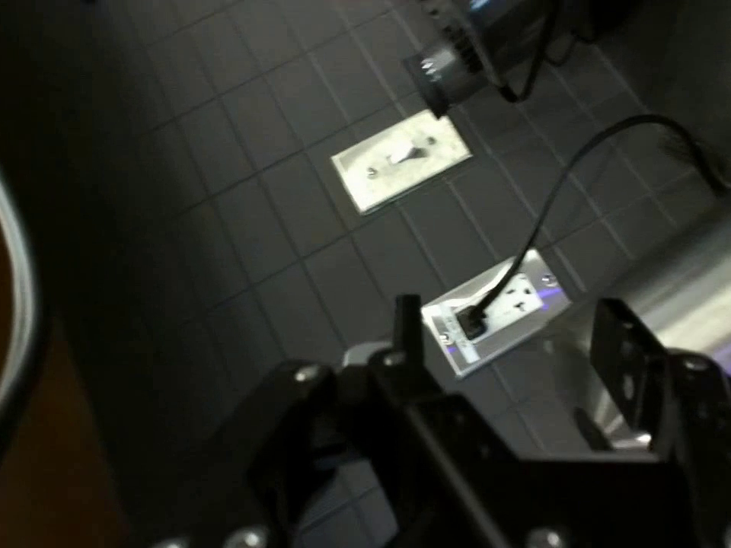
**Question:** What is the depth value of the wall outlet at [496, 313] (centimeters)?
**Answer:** 43.8

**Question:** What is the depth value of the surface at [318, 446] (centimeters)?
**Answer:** 11.5

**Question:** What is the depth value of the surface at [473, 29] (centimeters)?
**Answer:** 33.7

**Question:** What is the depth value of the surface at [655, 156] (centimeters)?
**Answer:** 45.7

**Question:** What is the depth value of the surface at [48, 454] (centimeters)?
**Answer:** 41.8

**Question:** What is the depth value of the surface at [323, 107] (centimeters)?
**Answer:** 53.9

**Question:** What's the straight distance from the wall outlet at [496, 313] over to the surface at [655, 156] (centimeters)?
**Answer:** 19.4

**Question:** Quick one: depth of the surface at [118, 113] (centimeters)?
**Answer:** 58.1

